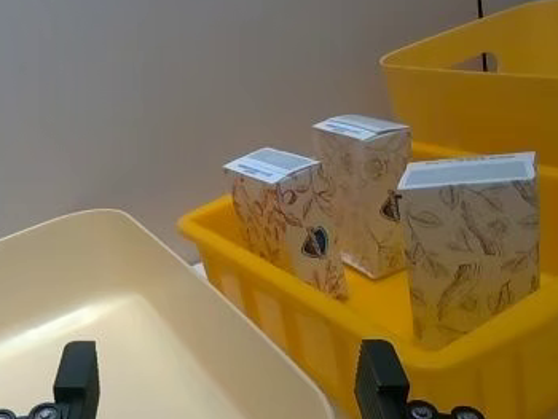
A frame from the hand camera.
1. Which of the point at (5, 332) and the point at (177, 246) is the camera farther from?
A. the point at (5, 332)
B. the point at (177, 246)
B
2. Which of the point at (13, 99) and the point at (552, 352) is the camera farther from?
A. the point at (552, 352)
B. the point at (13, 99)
B
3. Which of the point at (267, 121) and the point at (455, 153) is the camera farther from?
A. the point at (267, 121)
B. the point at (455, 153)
A
